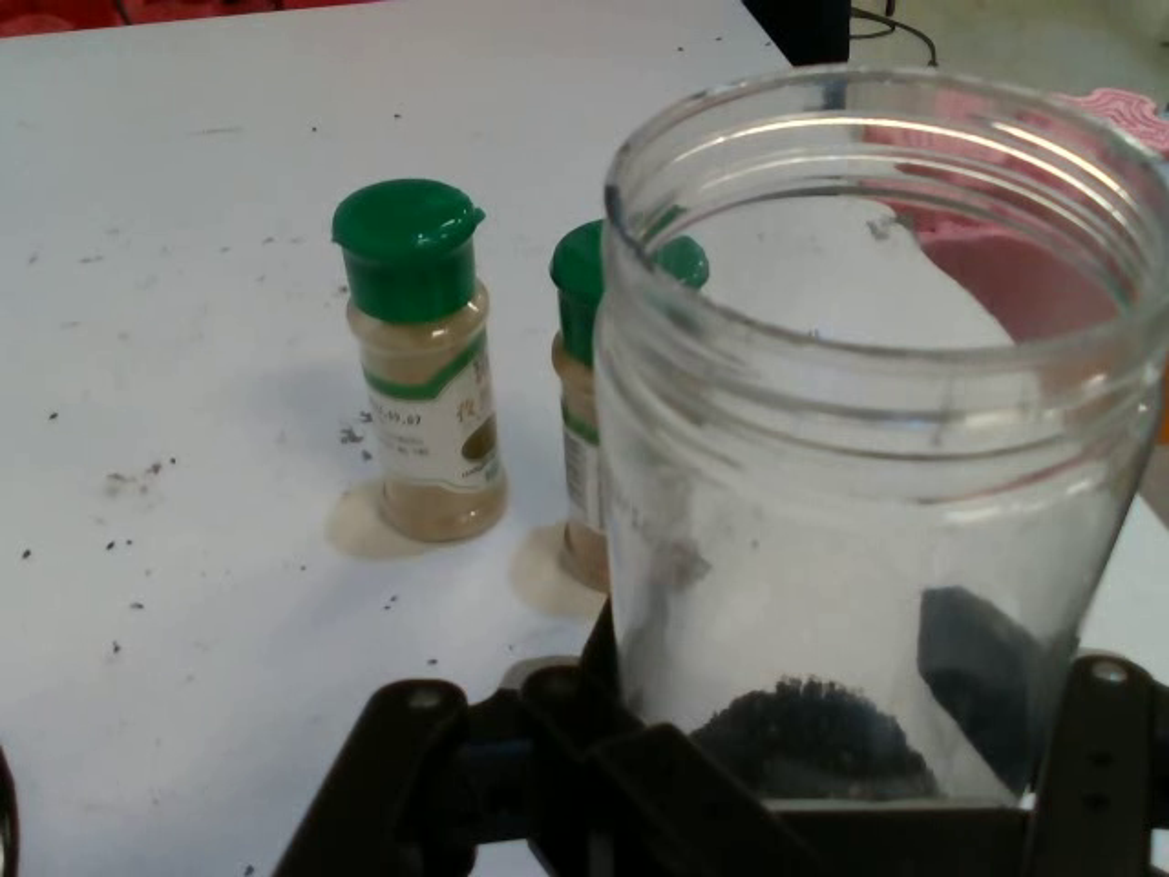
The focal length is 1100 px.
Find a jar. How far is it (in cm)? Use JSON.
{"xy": [404, 232], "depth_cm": 27.3}
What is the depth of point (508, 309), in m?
0.427
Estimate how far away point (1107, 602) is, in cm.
30.4
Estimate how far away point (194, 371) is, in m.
0.404
